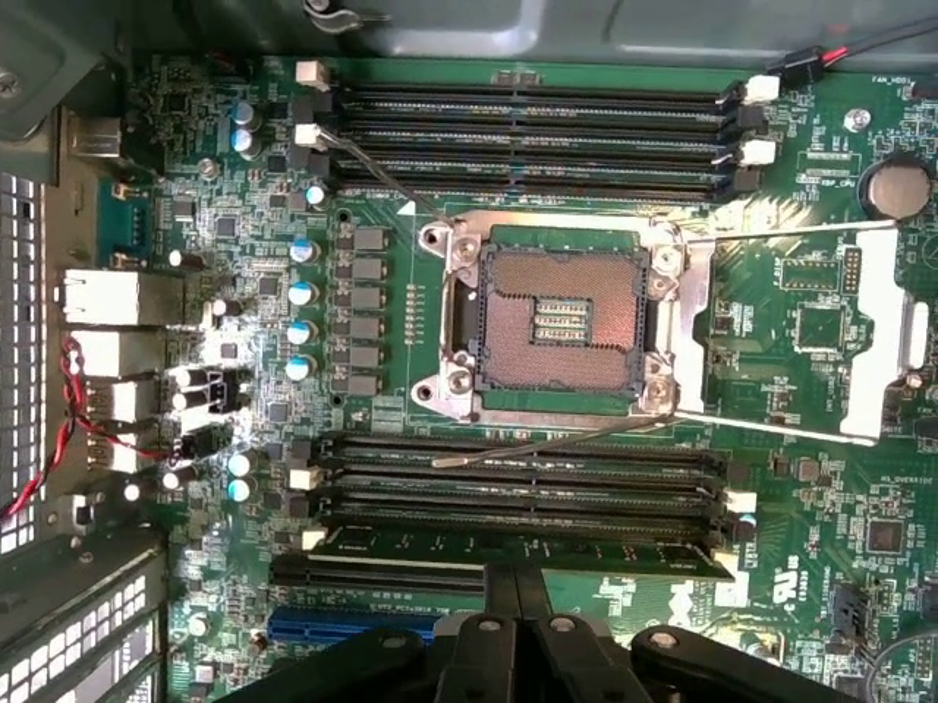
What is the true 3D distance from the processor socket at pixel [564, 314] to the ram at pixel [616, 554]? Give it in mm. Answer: 84 mm
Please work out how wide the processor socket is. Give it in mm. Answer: 57 mm
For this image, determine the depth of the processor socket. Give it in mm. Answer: 207 mm
